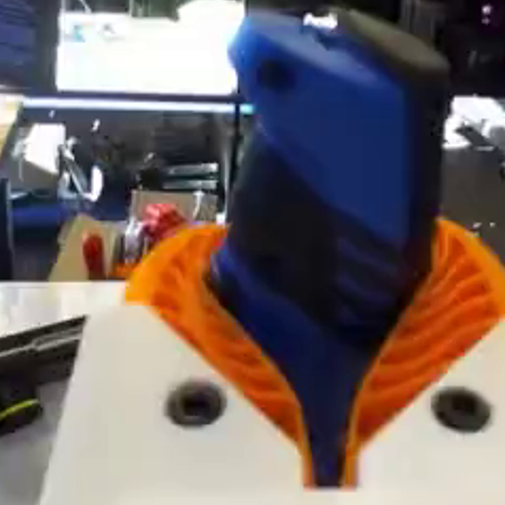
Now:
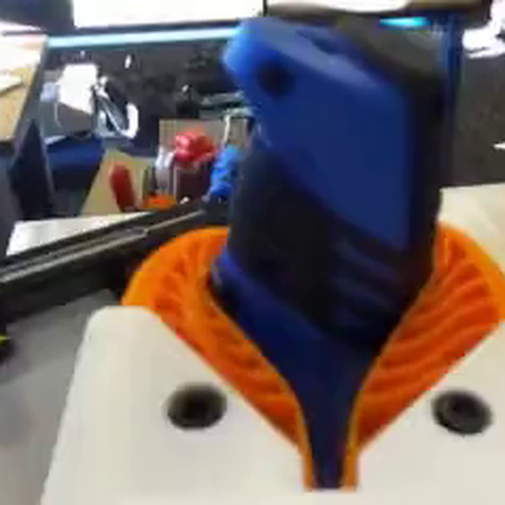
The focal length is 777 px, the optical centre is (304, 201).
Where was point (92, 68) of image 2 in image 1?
[60, 129]
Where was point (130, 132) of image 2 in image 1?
[93, 195]
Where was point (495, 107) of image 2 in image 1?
[451, 198]
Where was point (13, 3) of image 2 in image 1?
out of view
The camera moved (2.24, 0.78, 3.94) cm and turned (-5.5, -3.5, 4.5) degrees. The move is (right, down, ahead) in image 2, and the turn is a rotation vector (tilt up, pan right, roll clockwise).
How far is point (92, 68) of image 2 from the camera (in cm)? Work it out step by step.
Match in image 1: (60, 129)
Lens distortion: small
Without the rotation = (60, 129) rotated by (5.5, 3.5, -4.5) degrees = (101, 72)
Shift in x = 101 - 92 = 9 px, too small to triangulate
Estimated depth ≈ 302.5 cm
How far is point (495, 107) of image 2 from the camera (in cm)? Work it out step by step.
Match in image 1: (451, 198)
Lens distortion: small
Without the rotation = (451, 198) rotated by (5.5, 3.5, -4.5) degrees = (498, 109)
Shift in x = 498 - 495 = 3 px, too small to triangulate
Estimated depth ≈ 336.1 cm
